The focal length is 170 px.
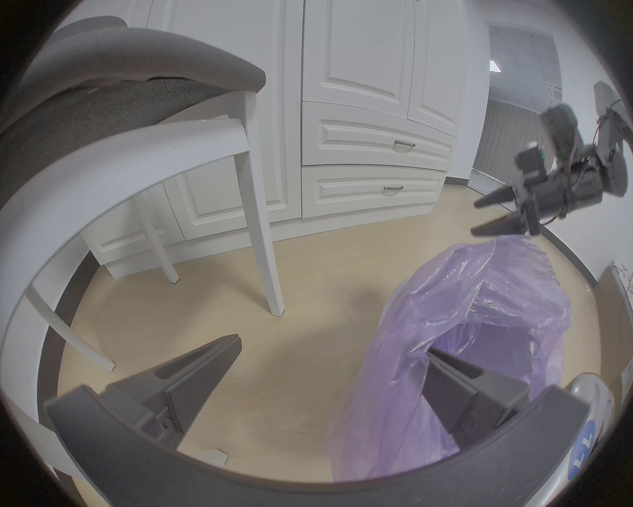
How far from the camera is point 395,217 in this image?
78.7cm

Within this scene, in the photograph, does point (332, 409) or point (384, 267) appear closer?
point (332, 409)

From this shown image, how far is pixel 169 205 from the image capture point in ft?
1.270

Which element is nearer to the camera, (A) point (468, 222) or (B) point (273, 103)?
(B) point (273, 103)

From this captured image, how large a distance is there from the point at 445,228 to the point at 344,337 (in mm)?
810

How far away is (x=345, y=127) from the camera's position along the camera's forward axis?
0.439 metres

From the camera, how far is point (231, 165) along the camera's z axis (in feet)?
1.322

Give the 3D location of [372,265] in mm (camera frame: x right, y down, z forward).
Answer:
(180, 37, 534)

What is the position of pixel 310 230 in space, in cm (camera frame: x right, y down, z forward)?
(-2.3, -9.2, 64.7)

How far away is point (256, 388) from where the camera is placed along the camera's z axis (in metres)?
0.261

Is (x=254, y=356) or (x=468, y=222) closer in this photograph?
(x=254, y=356)

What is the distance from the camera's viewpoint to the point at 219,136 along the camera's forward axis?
125mm

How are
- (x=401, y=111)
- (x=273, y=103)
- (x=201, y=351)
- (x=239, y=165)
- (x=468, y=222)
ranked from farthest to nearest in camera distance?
(x=468, y=222)
(x=401, y=111)
(x=273, y=103)
(x=239, y=165)
(x=201, y=351)

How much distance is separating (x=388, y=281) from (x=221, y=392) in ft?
1.634

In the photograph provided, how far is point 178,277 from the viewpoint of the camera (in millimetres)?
454

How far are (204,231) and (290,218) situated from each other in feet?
0.940

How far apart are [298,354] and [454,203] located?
1.501 m

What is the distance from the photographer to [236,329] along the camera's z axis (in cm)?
35.5

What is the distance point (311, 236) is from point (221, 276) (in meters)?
0.351

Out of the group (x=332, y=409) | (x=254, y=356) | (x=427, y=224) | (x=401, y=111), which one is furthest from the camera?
(x=427, y=224)

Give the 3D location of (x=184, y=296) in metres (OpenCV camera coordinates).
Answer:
(-0.379, 0.123, 0.410)

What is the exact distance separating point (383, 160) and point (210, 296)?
72.0 cm

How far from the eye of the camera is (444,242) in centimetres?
65.7
